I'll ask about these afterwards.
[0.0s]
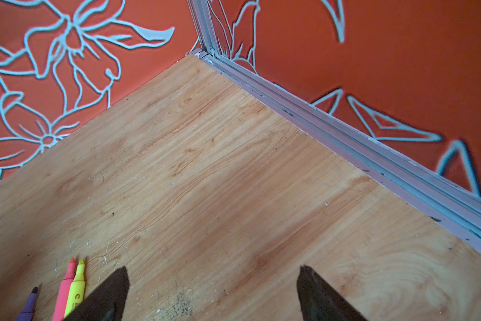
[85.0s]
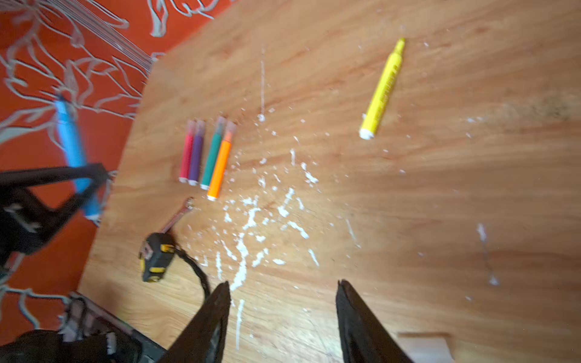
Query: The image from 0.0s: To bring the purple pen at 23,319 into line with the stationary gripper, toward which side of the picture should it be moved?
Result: right
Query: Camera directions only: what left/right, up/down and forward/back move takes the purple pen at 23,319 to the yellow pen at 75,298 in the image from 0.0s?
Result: right: 0.070m, up: 0.031m, back: 0.010m
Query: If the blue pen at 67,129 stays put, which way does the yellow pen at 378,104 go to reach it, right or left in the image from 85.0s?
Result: left
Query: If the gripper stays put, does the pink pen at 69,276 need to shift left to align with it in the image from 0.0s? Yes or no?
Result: no
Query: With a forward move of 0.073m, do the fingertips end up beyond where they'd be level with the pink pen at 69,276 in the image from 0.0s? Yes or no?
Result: no
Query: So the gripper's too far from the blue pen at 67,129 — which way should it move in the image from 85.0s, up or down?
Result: up
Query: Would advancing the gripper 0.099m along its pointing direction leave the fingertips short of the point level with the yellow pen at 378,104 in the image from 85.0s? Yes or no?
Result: yes
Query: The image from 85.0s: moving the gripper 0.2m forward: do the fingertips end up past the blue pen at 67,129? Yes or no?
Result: yes
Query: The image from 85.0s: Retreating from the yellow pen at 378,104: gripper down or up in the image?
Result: down
